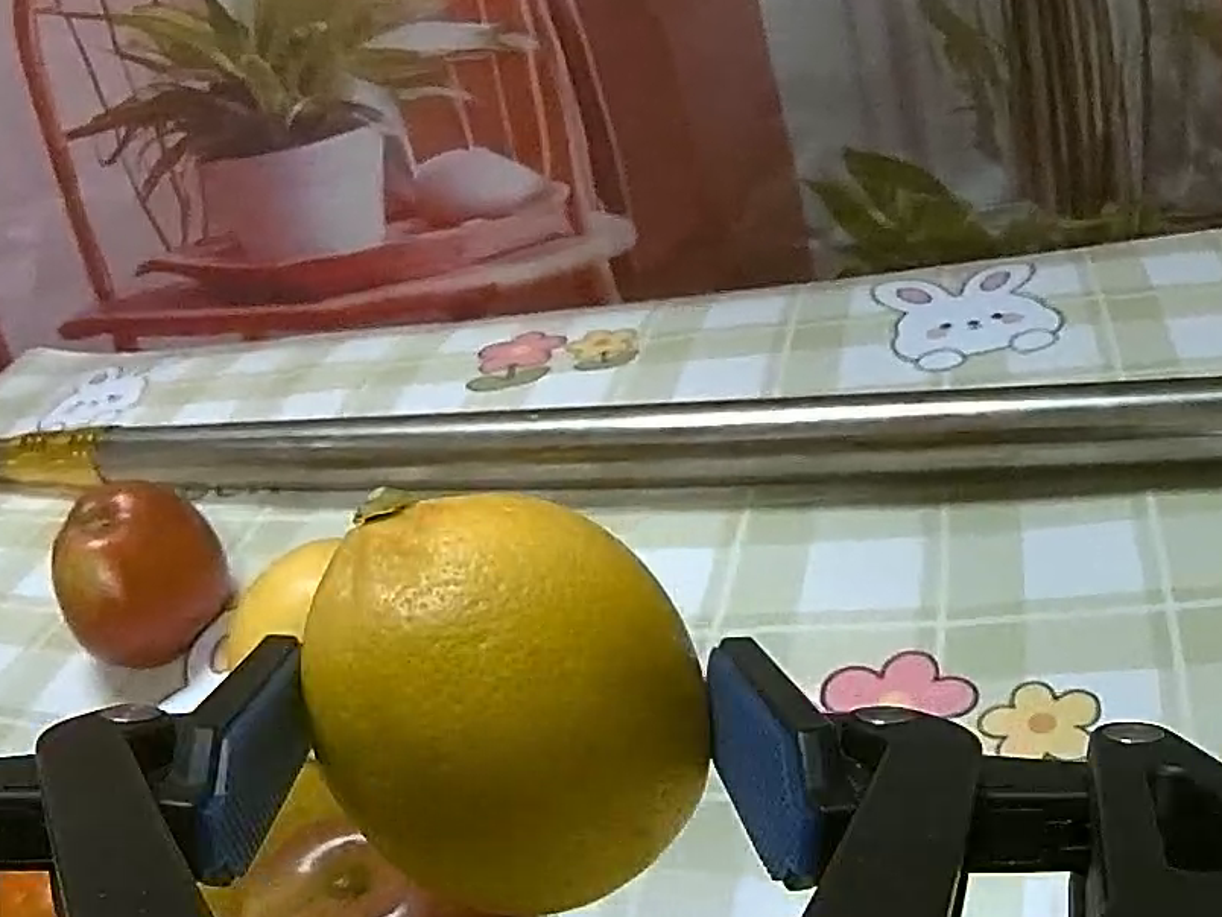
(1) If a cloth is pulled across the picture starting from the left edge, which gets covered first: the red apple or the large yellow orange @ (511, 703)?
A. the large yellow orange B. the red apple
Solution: B.
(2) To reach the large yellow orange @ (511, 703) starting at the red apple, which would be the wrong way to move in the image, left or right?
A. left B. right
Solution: A.
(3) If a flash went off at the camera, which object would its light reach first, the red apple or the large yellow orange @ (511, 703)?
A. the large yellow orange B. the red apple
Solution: A.
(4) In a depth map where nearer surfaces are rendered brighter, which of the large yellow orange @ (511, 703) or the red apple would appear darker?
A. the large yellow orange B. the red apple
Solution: B.
